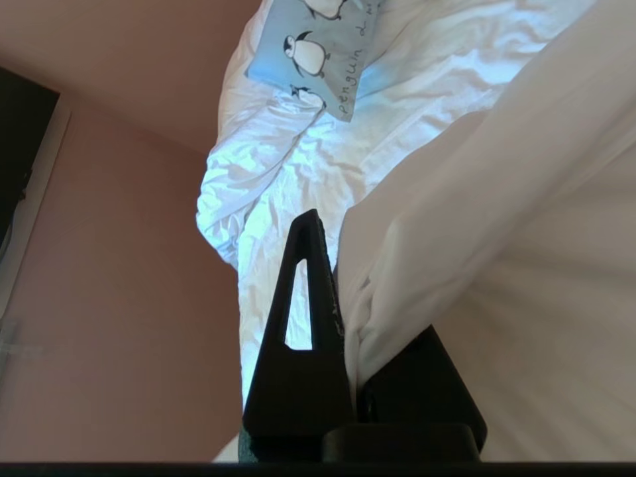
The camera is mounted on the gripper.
Question: Tell me the distance between the camera and the point at [91, 22]. In m, please. Number only.
Answer: 2.0

Question: Of the point at [187, 21] and the point at [389, 87], which lies nearer to the camera?
Answer: point at [389, 87]

Question: Would you say the point at [167, 275] or the penguin pillow at [315, 47] is farther from the camera?
Answer: point at [167, 275]

Question: closer one? the point at [302, 203] / the point at [114, 199]
Answer: point at [302, 203]

Question: What's the depth of the point at [118, 214] in this frame (m)? Number only.
Answer: 2.1

Question: Judging from the image, how far is the penguin pillow at [315, 47] from the point at [167, 275] (m)? Number only.
Answer: 1.5

